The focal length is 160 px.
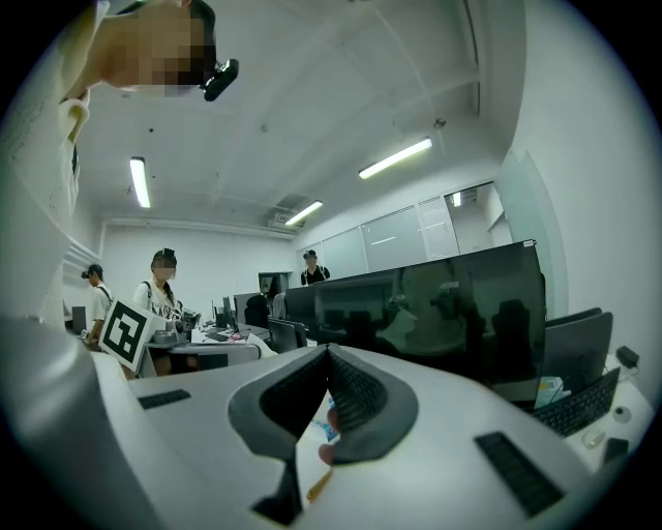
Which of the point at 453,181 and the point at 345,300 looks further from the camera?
the point at 453,181

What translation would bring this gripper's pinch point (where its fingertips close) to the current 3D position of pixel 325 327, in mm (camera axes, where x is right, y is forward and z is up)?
(-10, 392, -150)

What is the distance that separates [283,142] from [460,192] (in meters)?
3.130

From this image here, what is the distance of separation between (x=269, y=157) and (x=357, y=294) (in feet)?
10.229

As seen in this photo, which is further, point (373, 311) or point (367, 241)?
point (367, 241)

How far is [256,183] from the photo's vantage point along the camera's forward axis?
2.962 meters

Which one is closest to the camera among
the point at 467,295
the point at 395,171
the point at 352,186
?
the point at 467,295

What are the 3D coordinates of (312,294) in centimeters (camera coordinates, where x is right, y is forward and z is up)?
(-12.0, 105.8, -19.1)

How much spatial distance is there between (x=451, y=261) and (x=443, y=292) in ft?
0.227

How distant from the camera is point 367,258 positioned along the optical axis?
10.582 feet

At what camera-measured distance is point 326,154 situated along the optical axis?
8.486ft

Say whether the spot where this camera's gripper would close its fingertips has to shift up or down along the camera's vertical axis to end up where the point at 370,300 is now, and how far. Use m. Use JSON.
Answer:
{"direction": "down", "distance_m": 0.038}

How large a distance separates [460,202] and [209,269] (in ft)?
18.123

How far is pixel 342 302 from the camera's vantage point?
1.515 feet

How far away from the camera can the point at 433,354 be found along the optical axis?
0.922ft

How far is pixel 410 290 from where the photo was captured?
33.9 cm

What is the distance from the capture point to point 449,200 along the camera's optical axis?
2241mm

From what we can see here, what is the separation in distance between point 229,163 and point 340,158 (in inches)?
83.55

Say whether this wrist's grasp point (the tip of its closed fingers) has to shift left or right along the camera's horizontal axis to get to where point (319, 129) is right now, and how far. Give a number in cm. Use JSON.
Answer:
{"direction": "left", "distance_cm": 17.6}

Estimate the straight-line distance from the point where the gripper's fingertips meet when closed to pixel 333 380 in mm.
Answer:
30

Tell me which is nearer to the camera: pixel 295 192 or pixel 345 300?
pixel 345 300

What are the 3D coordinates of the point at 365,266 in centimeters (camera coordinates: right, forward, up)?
(75.3, 327.2, 0.2)

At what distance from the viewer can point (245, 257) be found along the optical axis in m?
3.979

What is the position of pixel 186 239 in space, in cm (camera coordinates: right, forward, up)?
(-355.0, 302.8, 67.0)

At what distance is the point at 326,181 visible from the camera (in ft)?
11.031

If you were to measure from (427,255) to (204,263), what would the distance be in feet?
16.000

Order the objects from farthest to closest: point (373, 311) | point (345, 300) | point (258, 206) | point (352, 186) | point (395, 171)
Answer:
point (258, 206)
point (352, 186)
point (395, 171)
point (345, 300)
point (373, 311)
